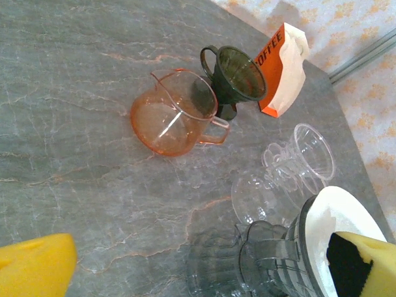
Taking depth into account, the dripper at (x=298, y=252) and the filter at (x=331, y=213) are 0.04 metres apart.
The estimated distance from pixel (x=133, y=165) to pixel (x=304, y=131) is 0.30 metres.
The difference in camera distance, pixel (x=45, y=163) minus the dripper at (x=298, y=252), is 0.09 metres.
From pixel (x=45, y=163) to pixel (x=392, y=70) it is 0.95 metres.
